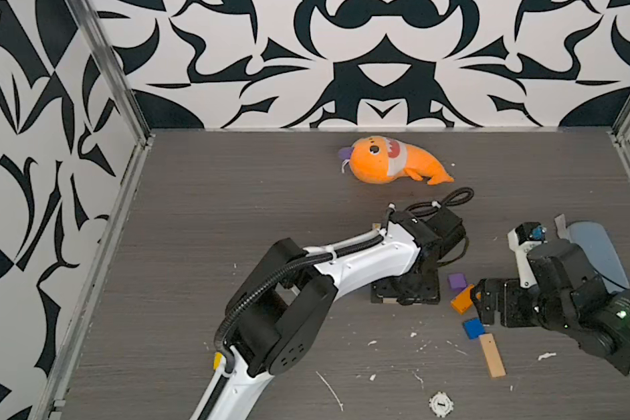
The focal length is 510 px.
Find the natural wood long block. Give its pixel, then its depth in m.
(492, 353), 0.883 m
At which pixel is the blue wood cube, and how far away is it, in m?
(474, 329), 0.903 m
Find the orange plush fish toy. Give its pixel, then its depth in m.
(370, 160), 1.066 m
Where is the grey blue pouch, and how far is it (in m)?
(593, 240), 1.014 m
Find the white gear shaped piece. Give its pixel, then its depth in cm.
(441, 403), 83.3 cm
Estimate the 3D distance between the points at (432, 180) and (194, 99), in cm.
59.5
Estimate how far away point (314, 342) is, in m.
0.584
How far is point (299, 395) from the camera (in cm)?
84.3
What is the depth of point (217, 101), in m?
1.220
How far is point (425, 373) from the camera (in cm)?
87.2
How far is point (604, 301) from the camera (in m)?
0.607
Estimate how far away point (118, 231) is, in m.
1.088
